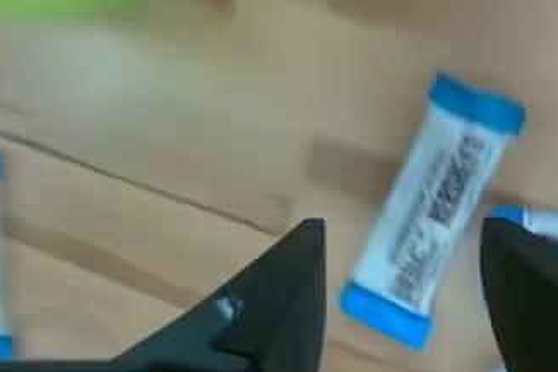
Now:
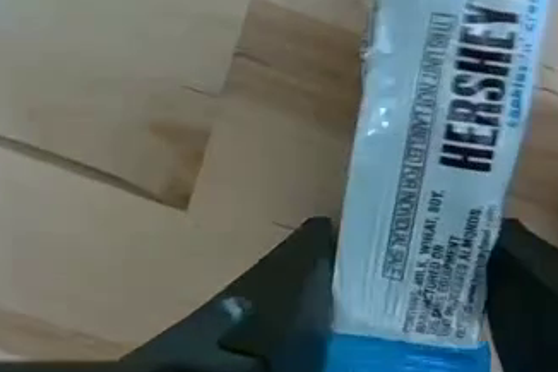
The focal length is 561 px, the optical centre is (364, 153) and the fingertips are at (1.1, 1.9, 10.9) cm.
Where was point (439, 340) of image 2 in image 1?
[403, 302]
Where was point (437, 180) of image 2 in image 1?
[423, 223]
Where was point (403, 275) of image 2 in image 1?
[396, 264]
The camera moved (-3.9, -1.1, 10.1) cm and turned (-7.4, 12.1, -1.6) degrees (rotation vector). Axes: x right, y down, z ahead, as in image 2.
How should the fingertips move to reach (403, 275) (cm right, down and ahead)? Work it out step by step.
In image 1: (396, 264)
Lens distortion: small
Corrected for the turn = (396, 264) rotated by (7.4, -12.1, 1.6) degrees = (275, 190)
Shift in x = 275 - 403 = -128 px
Pixels from centre = 275 - 364 = -89 px
Depth = (focal length × move right - pixels from centre × move ahead) / shift = (561 × (-3.9) - (-89) × 10.1) / (-128) = (-2187.9 - (-898.9)) / (-128) = -1289 / (-128) = 10.1 cm
Right of the camera = (x - centre x) × depth / focal length = (403 - 364) × 10.1 / 561 = 0.7 cm
Down from the camera = (y - centre y) × depth / focal length = (275 - 153) × 10.1 / 561 = 2.2 cm
Offset = (right, down, depth) - fingertips = (0.7, 2.2, 10.1) - (1.1, 1.9, 10.9) = (-0.4, 0.3, -0.8) cm
Between the fingers? yes
